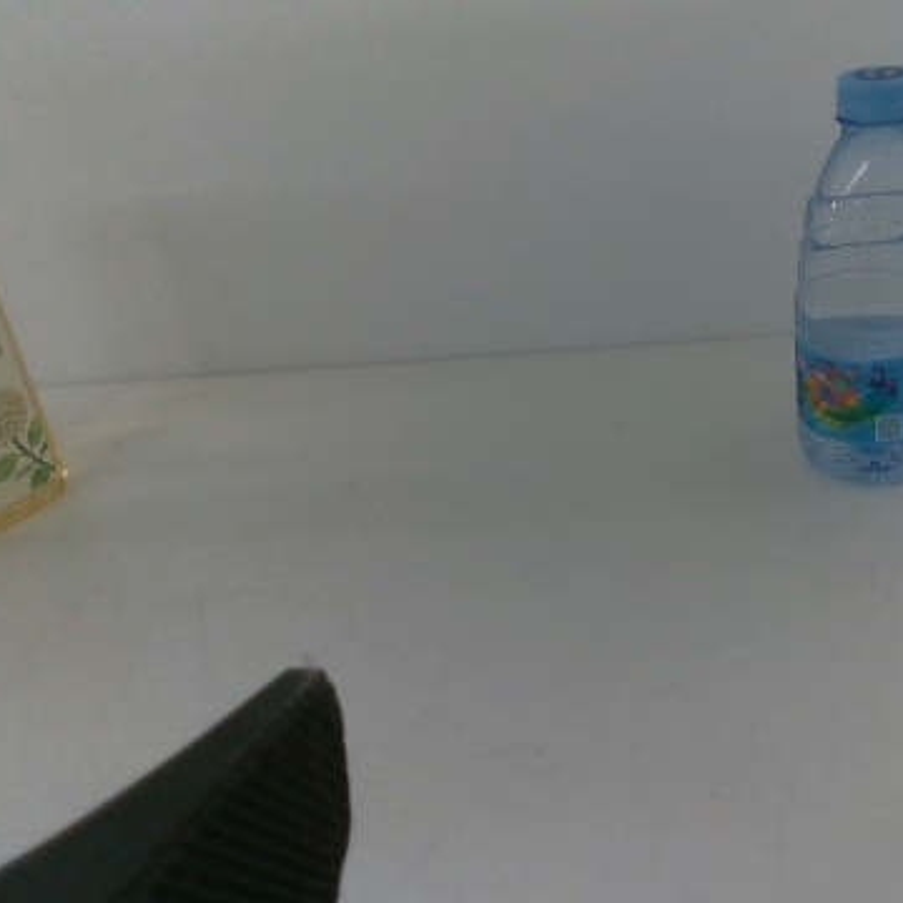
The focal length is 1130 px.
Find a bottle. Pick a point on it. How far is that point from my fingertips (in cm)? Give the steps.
Where the fingertips would meet: at (683, 763), depth ≈ 11.9 cm
Bottle: at (876, 297), depth ≈ 45.0 cm
Forward = object depth - fingertip depth = 45.0 - 11.9 = 33.1 cm
Right of the fingertips ≈ 9.7 cm
Down from the fingertips ≈ -9.6 cm
Distance = √(forward² + right² + down²) = √(33.1² + 9.7² + (-9.6)²) = 35.8 cm
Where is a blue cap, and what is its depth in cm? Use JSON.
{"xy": [876, 89], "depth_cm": 42.6}
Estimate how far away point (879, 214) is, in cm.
44.1
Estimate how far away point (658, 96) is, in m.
0.575
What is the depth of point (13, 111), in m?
0.591
